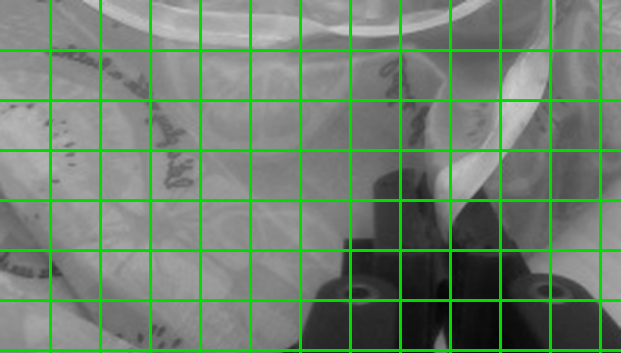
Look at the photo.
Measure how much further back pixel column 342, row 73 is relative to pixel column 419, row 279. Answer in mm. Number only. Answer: 66
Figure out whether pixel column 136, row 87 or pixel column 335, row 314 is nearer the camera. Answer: pixel column 335, row 314
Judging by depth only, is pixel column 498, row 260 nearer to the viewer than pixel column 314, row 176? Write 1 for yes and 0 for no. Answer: 1
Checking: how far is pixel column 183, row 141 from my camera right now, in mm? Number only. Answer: 139
